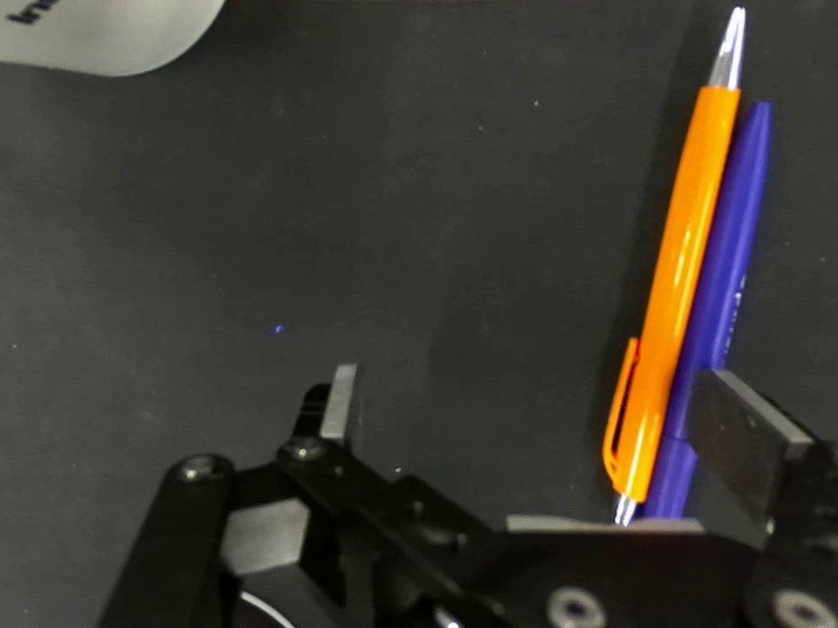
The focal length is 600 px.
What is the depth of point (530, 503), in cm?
18.9
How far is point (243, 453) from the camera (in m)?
0.200
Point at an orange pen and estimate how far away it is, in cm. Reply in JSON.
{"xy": [678, 288], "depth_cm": 15.4}
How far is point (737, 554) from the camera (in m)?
0.084
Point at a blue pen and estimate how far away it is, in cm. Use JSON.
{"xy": [717, 254], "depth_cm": 15.2}
